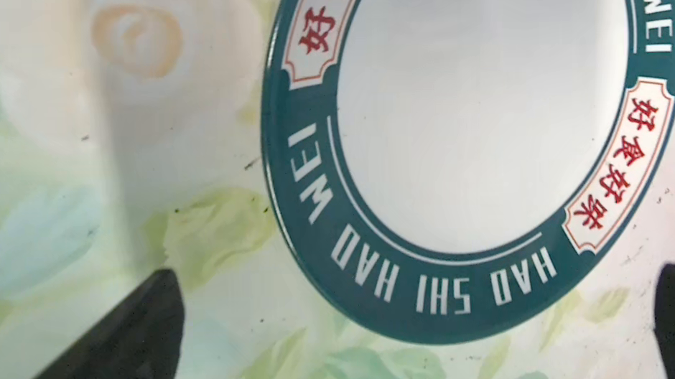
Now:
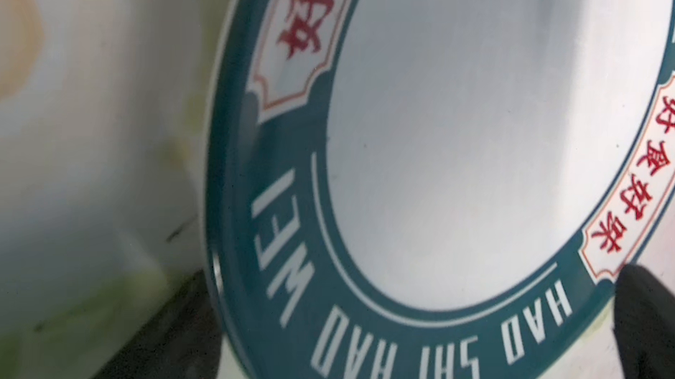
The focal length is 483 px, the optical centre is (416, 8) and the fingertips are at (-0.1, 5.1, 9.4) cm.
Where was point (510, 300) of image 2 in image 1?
[499, 256]
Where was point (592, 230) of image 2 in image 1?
[574, 208]
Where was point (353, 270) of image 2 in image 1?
[362, 203]
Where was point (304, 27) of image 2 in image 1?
[316, 35]
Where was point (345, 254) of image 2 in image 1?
[355, 190]
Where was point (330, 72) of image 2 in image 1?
[336, 65]
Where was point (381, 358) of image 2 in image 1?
[386, 272]
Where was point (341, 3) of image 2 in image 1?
[340, 22]
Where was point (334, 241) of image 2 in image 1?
[346, 179]
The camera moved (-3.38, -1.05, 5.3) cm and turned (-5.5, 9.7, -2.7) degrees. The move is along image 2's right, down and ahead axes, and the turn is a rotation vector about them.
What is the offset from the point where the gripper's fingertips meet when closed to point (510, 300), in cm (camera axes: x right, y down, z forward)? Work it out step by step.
Match in image 1: (499, 256)
Lens distortion: small
With the camera's turn undone = (499, 256) rotated by (5.5, -9.7, 2.7) degrees = (405, 199)
Disparity in x = 405 - 510 = -105 px
Pixels from centre = 405 - 416 = -11 px
Depth = (focal length * move right - pixels from centre * move ahead) / disparity = (483 * (-3.38) - (-11) * 5.3) / (-105) = (-1632.54 - (-58.3)) / (-105) = -1574.24 / (-105) = 15.0 cm
Right of the camera ~ 3.0 cm
Down from the camera ~ 8.4 cm
Offset = (right, down, depth) - fingertips = (3.0, 8.4, 15.0) - (-0.1, 5.1, 9.4) = (3.1, 3.3, 5.6) cm
Between the fingers? no
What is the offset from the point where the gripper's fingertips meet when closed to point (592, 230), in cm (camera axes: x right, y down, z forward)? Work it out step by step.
Match in image 1: (574, 208)
Lens distortion: small
With the camera's turn undone = (574, 208) rotated by (5.5, -9.7, 2.7) degrees = (476, 154)
Disparity in x = 476 - 592 = -116 px
Pixels from centre = 476 - 416 = 60 px
Depth = (focal length * move right - pixels from centre * move ahead) / disparity = (483 * (-3.38) - 60 * 5.3) / (-116) = (-1632.54 - 318) / (-116) = -1950.54 / (-116) = 16.8 cm
Right of the camera ~ 6.2 cm
Down from the camera ~ 7.2 cm
Offset = (right, down, depth) - fingertips = (6.2, 7.2, 16.8) - (-0.1, 5.1, 9.4) = (6.3, 2.1, 7.4) cm
Between the fingers? no
